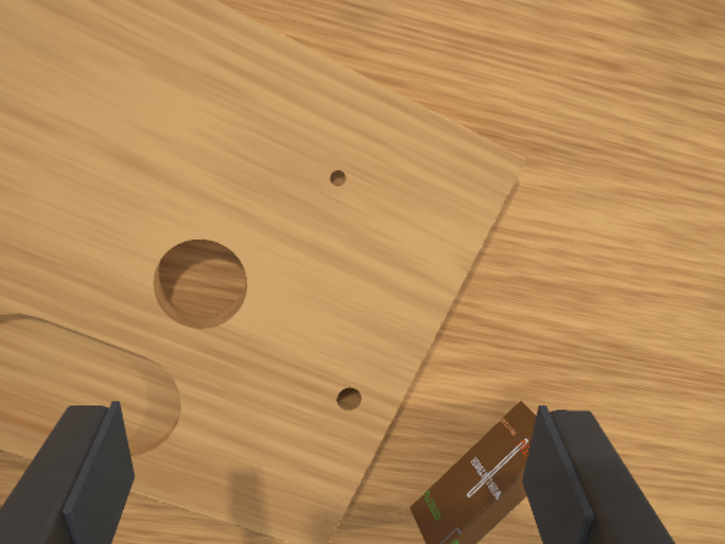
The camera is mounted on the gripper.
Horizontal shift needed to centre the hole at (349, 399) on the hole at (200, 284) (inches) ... 2 in
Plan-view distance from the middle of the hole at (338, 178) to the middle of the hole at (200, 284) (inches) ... 2 in
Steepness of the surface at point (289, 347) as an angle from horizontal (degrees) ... 0°
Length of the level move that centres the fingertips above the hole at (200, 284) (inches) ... 1 in
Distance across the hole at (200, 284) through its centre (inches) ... 1 in
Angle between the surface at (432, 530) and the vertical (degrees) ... 0°
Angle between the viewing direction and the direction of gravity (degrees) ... 17°
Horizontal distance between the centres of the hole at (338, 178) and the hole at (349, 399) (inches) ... 3 in
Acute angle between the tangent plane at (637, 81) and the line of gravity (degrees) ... 90°
